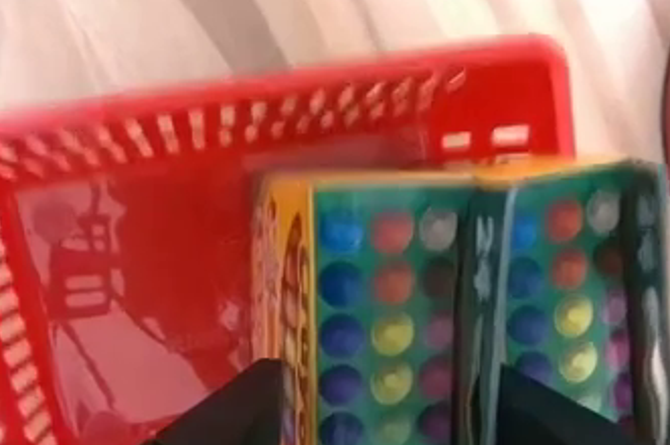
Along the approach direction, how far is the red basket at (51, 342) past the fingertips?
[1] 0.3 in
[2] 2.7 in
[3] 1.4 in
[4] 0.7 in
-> 2
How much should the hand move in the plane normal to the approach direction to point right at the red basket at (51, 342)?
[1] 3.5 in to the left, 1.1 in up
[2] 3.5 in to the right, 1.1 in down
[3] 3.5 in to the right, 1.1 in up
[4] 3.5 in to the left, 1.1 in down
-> 4
